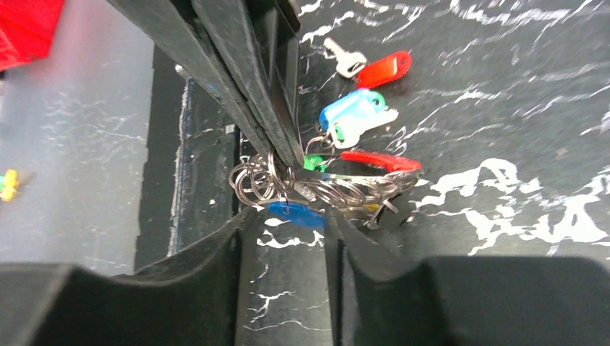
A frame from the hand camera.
**Question:** If a background remover erased everything farther away than the nearer of the blue-capped key at pixel <299, 213> and the red plastic cap at pixel <28, 16>, would the blue-capped key at pixel <299, 213> survive?
**Answer:** yes

**Question:** From the camera's view, which way should the red-capped key at pixel <388, 68> be slid if it is meant to get closer to the red plastic cap at pixel <28, 16> sideways: left or right?
**Answer:** left

**Question:** Sweeping upward from the bottom border of the picture, would the red plastic cap at pixel <28, 16> be reached before the blue-capped key at pixel <299, 213>?
**Answer:** no

**Question:** If this photo were mirrored horizontally, which would appear on the right, the red-capped key at pixel <388, 68> or the red plastic cap at pixel <28, 16>?
**Answer:** the red plastic cap

